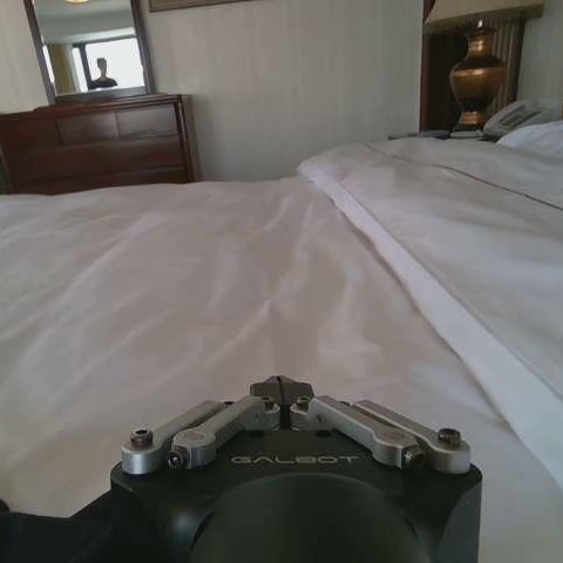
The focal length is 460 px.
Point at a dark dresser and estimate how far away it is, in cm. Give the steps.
Position in the image: (65, 147)
Opposite edges: (1, 155), (192, 136)
Span in the image = √((192 - 1)² + (155 - 136)²) = 192 px
Physical span ≈ 113.2 cm
Distance = focal length · physical span / span in the image = 460 · 113.2 / 192 = 271.2 cm
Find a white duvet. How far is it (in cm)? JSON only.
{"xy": [56, 323], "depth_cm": 50.7}
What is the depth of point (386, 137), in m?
3.149
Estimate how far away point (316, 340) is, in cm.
42.4
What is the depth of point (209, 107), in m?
3.072
